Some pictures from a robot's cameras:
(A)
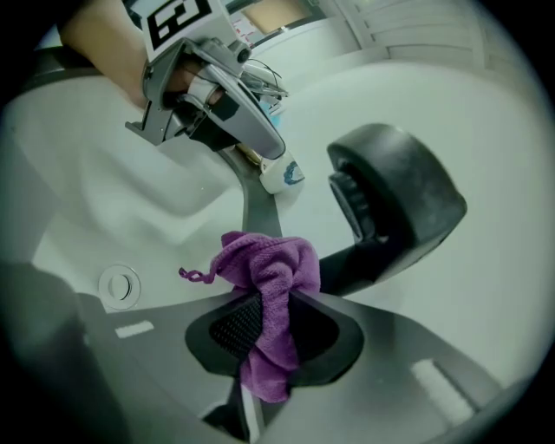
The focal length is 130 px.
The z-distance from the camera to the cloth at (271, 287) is 3.7 in.
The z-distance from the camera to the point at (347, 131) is 12.8 in.
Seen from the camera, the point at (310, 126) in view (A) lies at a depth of 18.8 in.
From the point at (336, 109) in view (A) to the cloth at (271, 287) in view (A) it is 27.0 in.
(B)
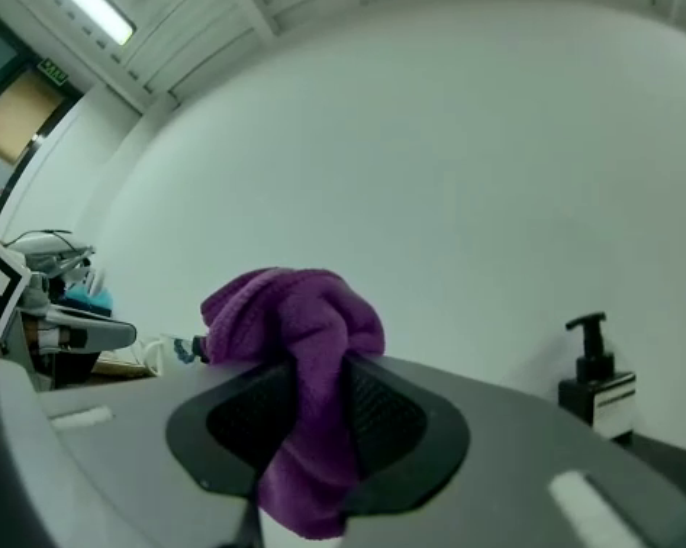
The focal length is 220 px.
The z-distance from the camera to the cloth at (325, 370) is 3.9 in.
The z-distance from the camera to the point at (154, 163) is 38.6 in.
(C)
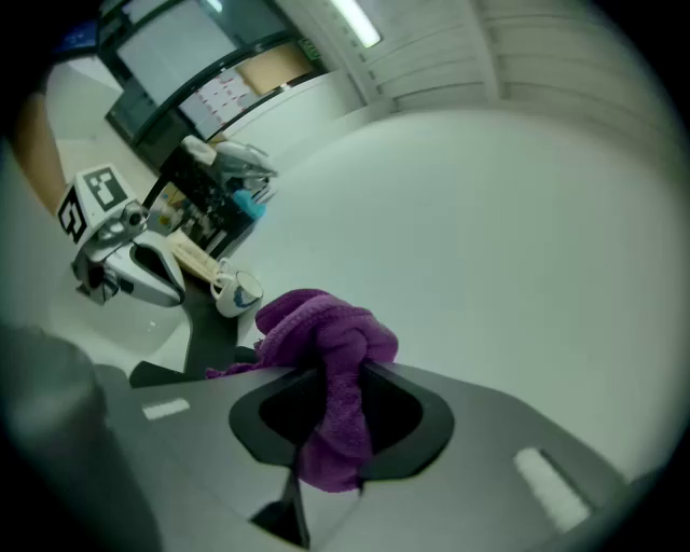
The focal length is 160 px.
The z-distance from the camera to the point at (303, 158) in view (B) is 17.5 in.
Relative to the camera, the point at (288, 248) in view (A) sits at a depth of 4.2 in.
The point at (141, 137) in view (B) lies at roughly 53.4 in from the camera.
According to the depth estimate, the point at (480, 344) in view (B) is 9.6 in from the camera.
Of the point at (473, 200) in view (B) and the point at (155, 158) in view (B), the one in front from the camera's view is the point at (473, 200) in view (B).
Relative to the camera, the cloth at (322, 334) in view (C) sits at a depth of 3.7 in.
